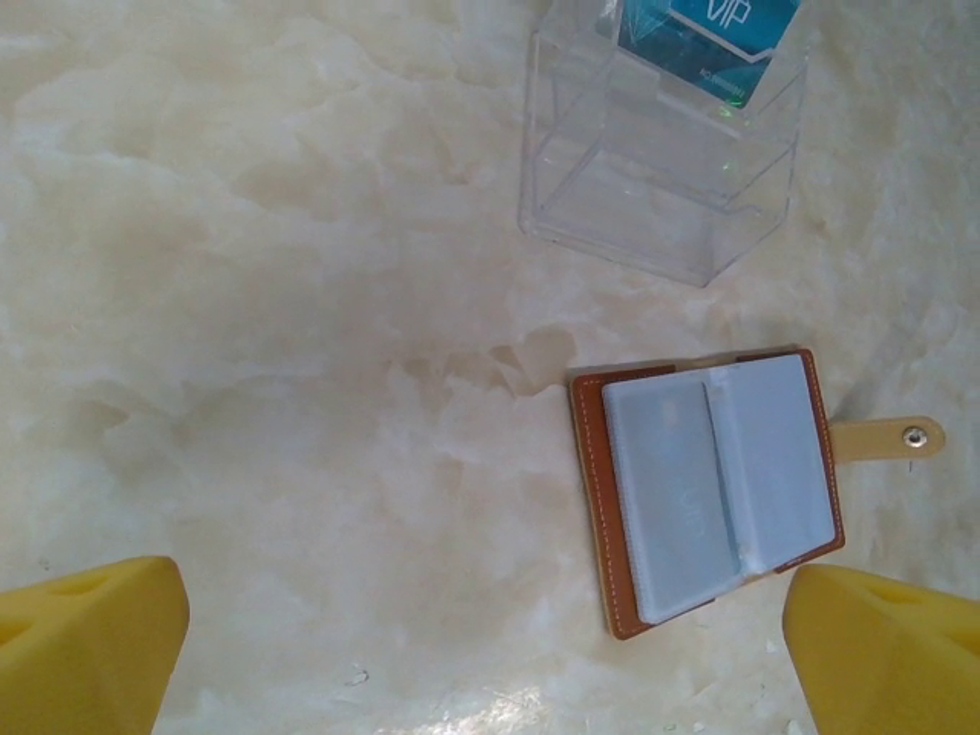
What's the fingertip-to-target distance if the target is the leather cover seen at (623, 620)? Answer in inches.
6.3
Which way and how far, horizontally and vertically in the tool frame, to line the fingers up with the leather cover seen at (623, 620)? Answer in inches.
right by 2.1, down by 4.6
